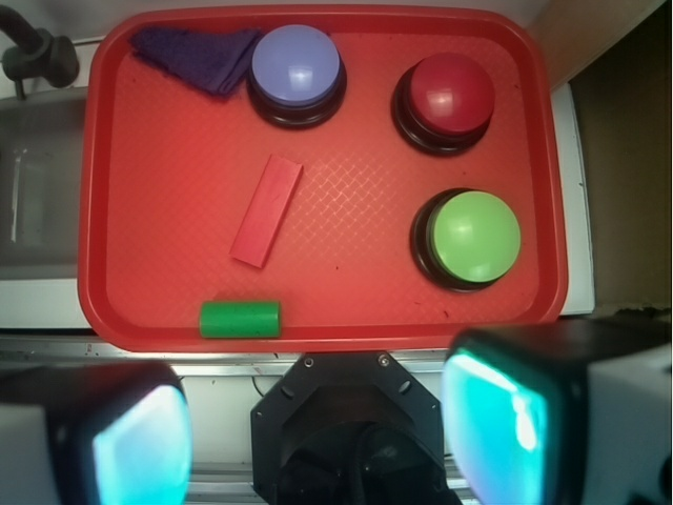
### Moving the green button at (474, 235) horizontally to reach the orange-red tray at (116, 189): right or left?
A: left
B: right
A

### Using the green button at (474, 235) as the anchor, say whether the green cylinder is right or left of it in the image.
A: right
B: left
B

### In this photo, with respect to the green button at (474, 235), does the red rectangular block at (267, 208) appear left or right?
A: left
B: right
A

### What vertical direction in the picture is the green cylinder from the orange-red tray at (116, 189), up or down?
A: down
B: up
A

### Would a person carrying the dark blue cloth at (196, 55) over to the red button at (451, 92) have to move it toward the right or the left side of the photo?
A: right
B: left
A

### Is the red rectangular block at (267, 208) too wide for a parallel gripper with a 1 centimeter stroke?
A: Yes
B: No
A

